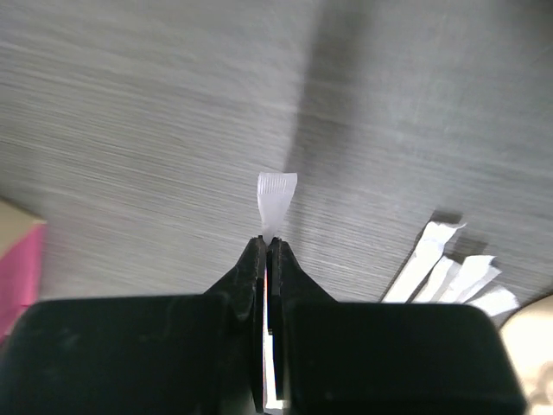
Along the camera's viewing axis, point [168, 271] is 23 cm out.
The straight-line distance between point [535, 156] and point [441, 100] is 5 cm.
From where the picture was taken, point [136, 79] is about 16 cm away.
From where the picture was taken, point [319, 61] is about 14 cm away.
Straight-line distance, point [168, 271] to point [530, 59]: 23 cm.
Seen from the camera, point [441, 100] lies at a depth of 14 cm.
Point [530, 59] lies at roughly 13 cm from the camera.
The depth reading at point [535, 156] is 15 cm.
